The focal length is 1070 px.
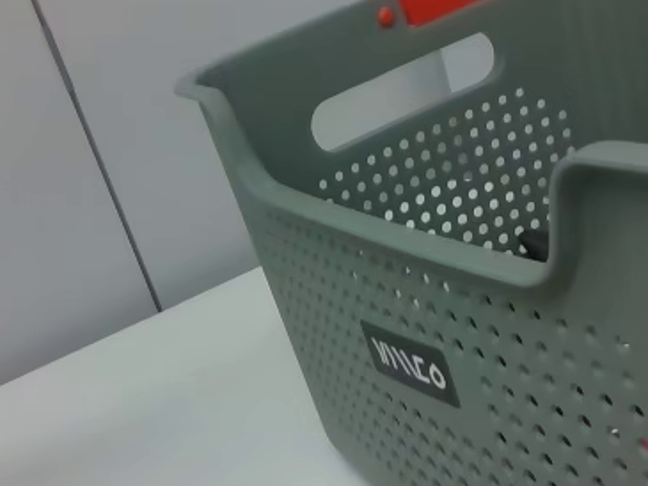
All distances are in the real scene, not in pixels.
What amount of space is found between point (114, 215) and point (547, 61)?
1.169 feet

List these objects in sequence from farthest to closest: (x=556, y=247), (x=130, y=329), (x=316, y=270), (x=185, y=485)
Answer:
1. (x=130, y=329)
2. (x=185, y=485)
3. (x=316, y=270)
4. (x=556, y=247)

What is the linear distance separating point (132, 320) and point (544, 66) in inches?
15.16

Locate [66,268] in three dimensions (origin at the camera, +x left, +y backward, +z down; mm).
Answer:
(187, -778, 19)

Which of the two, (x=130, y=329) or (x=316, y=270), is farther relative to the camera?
(x=130, y=329)

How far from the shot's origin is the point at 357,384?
16.67 inches

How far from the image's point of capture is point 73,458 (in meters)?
0.604

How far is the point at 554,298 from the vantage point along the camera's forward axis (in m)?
0.271

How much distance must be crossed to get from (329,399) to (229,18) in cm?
38.6

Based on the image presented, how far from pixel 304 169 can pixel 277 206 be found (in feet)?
0.414

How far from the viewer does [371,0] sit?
52.5 centimetres

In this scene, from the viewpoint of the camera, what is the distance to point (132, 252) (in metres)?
0.796

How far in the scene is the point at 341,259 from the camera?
14.95 inches

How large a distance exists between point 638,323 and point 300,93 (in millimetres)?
288

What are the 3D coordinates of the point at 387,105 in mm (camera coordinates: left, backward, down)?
(-49, -835, -106)

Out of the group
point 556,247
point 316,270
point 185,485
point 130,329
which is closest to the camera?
point 556,247

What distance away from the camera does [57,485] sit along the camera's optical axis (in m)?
0.581

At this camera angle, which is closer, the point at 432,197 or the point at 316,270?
the point at 316,270

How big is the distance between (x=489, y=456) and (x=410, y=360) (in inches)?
1.62

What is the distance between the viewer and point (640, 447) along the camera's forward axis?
0.895 ft

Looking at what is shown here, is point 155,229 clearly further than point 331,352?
Yes

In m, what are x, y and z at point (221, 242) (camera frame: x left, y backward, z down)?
(0.078, -0.817, -0.001)

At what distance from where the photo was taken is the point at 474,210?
56.8 cm
